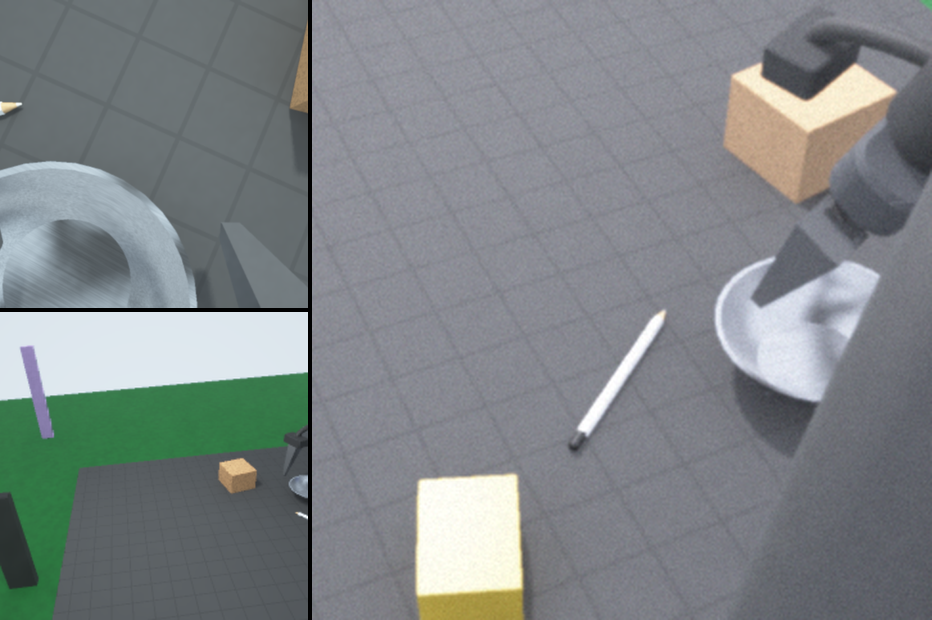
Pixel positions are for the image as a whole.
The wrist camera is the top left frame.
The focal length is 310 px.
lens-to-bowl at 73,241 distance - 16.6 centimetres
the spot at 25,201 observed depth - 15.5 centimetres
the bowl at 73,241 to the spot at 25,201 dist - 3.3 centimetres
